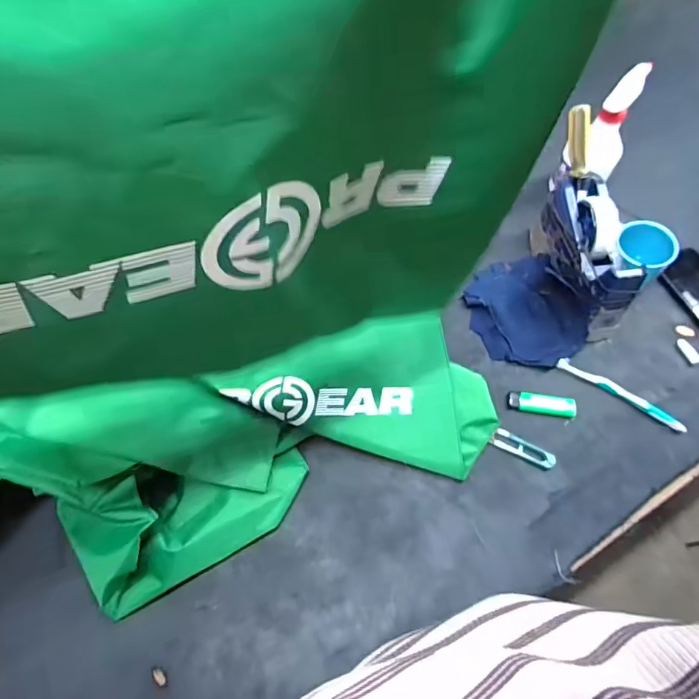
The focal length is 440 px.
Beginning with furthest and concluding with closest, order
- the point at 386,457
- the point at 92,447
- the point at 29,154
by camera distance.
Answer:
the point at 386,457, the point at 92,447, the point at 29,154

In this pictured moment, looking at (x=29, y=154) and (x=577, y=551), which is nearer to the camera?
(x=29, y=154)

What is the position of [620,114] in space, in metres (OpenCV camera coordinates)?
(0.374, -0.325, 0.614)

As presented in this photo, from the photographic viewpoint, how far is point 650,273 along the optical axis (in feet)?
1.973

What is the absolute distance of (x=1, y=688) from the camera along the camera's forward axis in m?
0.441

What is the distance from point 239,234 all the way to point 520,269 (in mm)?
543

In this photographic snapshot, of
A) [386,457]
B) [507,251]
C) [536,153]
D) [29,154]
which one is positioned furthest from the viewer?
[507,251]

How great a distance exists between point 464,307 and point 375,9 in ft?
1.640

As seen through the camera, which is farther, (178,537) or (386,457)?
(386,457)

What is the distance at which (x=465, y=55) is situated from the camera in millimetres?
216

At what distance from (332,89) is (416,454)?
1.385 feet

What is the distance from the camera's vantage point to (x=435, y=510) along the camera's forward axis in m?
0.510

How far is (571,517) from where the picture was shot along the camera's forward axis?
51.7 centimetres

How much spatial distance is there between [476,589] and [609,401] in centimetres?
28.8

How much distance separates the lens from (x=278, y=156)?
199mm

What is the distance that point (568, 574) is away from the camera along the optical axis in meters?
0.478

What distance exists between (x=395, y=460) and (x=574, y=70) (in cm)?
42.0

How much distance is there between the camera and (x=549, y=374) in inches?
23.02

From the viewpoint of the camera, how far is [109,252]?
19.5 cm

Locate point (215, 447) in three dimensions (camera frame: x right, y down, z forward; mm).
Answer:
(-149, 109, 493)

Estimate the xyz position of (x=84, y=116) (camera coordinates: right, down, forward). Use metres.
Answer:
(-0.089, -0.078, 0.149)

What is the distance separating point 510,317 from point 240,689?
53.9 cm

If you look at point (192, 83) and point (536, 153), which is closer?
point (192, 83)
